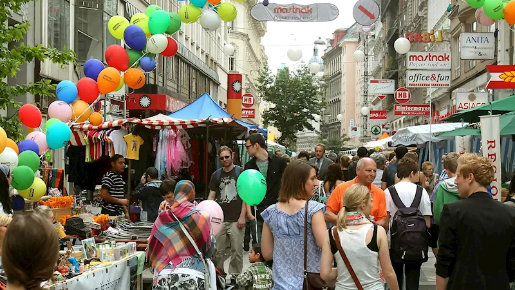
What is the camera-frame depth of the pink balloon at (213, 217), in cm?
748.8
